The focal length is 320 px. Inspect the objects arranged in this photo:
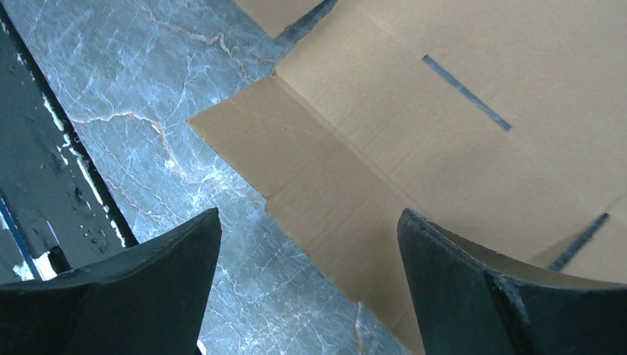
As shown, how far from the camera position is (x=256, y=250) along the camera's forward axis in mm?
183

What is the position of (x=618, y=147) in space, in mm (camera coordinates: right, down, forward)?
(154, -16, 160)

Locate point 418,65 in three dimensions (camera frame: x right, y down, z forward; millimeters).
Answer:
(59, -63, 176)

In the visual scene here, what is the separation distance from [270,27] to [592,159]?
179 mm

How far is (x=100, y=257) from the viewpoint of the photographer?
7.66 inches

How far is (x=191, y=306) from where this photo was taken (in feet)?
0.37

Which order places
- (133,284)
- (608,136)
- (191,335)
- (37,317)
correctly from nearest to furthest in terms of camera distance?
(37,317) < (133,284) < (191,335) < (608,136)

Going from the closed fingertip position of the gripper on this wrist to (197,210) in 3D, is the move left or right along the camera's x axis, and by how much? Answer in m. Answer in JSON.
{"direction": "left", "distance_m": 0.066}

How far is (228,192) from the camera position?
0.19 m

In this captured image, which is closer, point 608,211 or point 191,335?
point 191,335

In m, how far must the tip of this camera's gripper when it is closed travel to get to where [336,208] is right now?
0.01

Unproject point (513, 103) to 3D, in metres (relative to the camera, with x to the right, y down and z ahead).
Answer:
(0.107, -0.040, 0.168)

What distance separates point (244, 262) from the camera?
18.3 cm

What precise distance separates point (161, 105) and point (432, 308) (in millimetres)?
184

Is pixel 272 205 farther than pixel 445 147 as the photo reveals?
No

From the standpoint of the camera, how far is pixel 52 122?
0.676 ft

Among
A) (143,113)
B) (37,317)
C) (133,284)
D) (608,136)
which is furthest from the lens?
(143,113)

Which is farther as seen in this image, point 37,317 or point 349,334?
point 349,334

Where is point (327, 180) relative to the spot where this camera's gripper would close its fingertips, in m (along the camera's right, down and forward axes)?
(0.010, -0.016, 0.010)

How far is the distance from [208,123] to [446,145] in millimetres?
123

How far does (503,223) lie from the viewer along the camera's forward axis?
0.17m

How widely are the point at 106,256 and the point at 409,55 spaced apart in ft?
0.70

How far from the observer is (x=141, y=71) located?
0.656 feet

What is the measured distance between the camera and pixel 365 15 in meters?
0.18

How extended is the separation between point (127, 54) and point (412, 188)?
19.4cm

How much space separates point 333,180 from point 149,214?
11.6 centimetres

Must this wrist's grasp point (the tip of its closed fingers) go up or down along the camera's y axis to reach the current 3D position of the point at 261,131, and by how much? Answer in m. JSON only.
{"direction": "up", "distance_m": 0.041}
